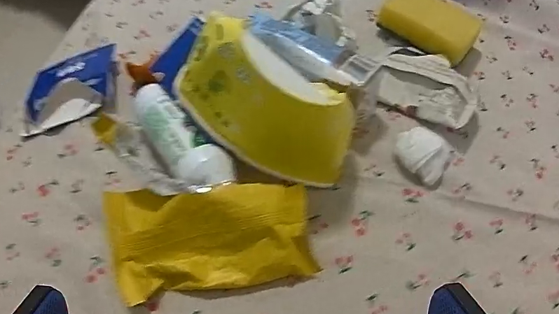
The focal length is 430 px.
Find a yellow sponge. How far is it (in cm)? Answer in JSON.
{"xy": [436, 25], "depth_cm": 34.3}
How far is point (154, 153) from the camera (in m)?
0.320
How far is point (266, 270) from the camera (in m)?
0.247
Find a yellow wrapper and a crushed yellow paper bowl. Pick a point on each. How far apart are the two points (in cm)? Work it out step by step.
Yellow wrapper: pixel (234, 236), depth ≈ 25.0 cm
Crushed yellow paper bowl: pixel (288, 126), depth ≈ 24.7 cm
Gap in the image plane ≈ 7.1 cm
Depth gap = 25.0 - 24.7 = 0.3 cm
Straight-line distance = sqrt(gap in the image plane^2 + depth gap^2) = sqrt(7.1^2 + 0.3^2) = 7.1 cm
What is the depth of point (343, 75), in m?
0.285
